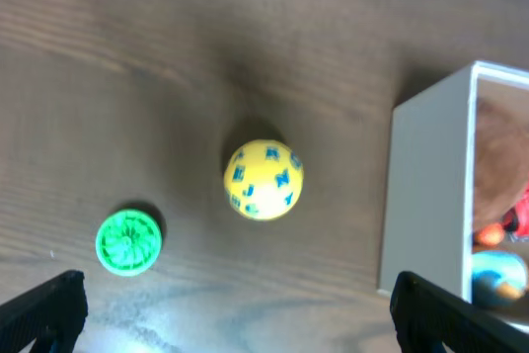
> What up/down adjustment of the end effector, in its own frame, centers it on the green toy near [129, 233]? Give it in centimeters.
You'd move 8.5 centimeters down.
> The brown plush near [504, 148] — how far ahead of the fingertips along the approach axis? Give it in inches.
6.3 inches.
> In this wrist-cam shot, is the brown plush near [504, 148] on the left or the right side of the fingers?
That's right.
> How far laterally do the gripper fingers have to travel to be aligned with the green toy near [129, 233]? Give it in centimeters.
About 8.4 centimeters left.
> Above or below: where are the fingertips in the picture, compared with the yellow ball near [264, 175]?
In the picture, the fingertips are below the yellow ball near [264, 175].
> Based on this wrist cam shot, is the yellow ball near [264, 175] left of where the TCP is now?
no
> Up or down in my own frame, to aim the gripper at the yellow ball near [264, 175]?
The gripper should go down.
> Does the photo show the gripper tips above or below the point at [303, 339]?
In the photo, the gripper tips are above the point at [303, 339].
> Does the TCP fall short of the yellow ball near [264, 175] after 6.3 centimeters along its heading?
yes
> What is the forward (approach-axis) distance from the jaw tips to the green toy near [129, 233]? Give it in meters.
0.142 meters in the pointing direction.
